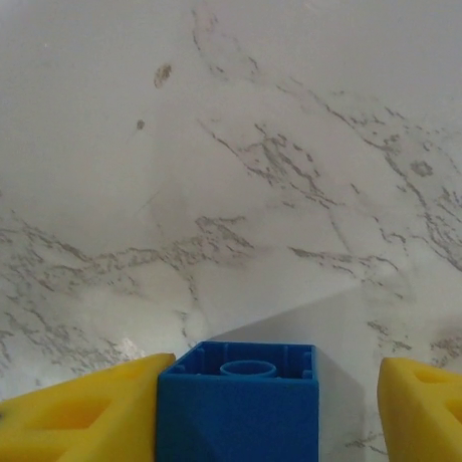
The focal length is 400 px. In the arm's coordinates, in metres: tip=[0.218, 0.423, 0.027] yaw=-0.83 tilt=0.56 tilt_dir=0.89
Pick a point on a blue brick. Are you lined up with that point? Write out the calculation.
Blue brick: pixel (238, 407)
Spot straight below the gripper: (279, 376)
Gap right in the image ≈ -0.006 m
Gap up in the image ≈ -0.001 m
Image right, in the arm's axes = (cos(yaw), sin(yaw)) = (cos(-0.83), sin(-0.83)) = (0.675, -0.738)
Image up, in the arm's axes = (-sin(yaw), cos(yaw)) = (0.738, 0.675)
Move = gap right × image right + gap up × image up = -0.006 × (0.675, -0.738) + (-0.001) × (0.738, 0.675) = (-0.005, 0.004) m
Goal = tip + move = (0.218, 0.423) + (-0.005, 0.004) = (0.213, 0.427) m
Length of the move = √((-0.005)² + 0.004²) = 0.006 m
Lined up (within 0.02 m)? 0.006 < 0.02, so yes
